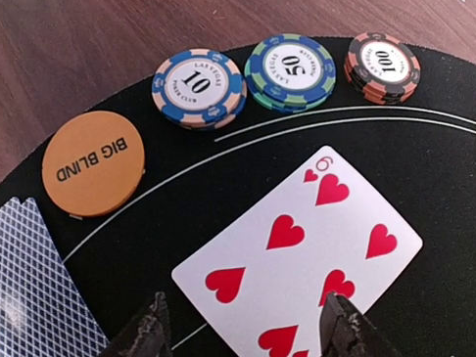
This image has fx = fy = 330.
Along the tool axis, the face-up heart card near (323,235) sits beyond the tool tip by 1.4 inches.
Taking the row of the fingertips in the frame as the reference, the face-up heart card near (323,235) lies above it.
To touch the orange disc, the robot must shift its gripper 2.6 inches to the left, 0.9 inches up and 2.1 inches forward.
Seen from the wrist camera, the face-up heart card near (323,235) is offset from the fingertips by 1.2 inches to the right.
